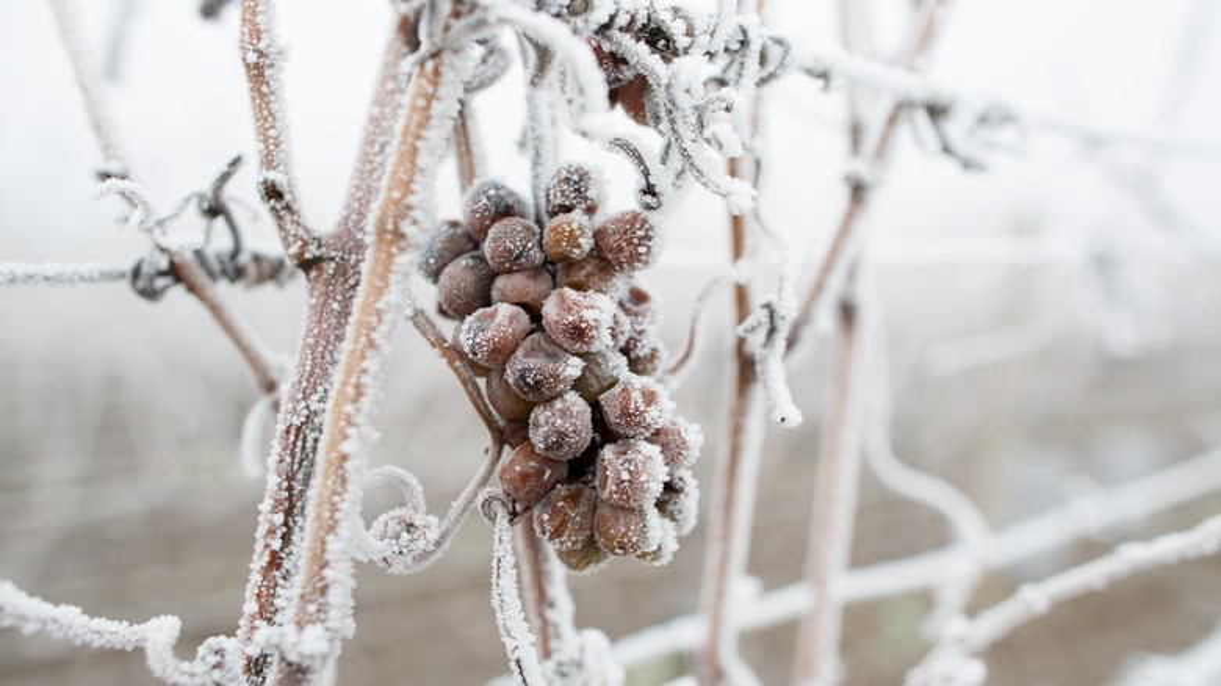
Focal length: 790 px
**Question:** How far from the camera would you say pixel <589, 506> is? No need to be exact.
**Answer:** The distance between the lens and pixel <589, 506> is 6in.

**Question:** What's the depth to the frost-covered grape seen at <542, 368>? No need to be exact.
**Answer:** The frost-covered grape seen at <542, 368> has a depth from the camera of 5in.

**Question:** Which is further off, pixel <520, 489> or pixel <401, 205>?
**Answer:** In terms of distance to the camera, between pixel <520, 489> and pixel <401, 205> the larger belongs to pixel <520, 489>.

